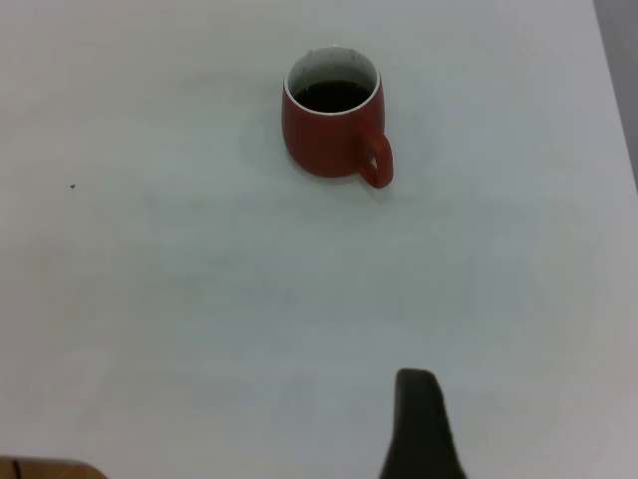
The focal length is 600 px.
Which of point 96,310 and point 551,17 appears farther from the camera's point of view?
point 551,17

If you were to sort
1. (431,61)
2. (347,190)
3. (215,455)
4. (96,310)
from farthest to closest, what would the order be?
(431,61) > (347,190) > (96,310) > (215,455)

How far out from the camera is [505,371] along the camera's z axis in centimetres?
47.6

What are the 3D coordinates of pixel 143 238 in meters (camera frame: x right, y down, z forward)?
(-0.150, -0.006, 0.536)

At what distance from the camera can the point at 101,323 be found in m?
0.499

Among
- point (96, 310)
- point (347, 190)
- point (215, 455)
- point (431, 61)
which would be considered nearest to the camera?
point (215, 455)

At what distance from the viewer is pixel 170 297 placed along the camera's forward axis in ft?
1.670

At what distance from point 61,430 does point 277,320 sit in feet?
0.594

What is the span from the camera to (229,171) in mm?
570

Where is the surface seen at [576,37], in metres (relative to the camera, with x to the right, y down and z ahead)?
(0.278, -0.219, 0.647)

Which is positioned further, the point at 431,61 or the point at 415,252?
the point at 431,61

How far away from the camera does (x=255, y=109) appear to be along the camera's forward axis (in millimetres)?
605

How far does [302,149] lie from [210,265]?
0.130 m

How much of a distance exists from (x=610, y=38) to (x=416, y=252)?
45.7 centimetres

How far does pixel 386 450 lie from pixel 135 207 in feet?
1.615

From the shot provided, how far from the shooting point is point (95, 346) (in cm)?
48.9

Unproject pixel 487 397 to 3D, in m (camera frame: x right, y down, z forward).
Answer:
(0.133, 0.117, 0.467)

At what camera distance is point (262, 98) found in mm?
611

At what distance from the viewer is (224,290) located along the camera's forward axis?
0.511 metres

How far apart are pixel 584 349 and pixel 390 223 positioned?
0.614 ft

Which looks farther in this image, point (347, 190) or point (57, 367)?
point (347, 190)

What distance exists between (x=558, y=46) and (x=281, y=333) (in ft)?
1.393

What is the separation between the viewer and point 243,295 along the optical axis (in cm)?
50.9
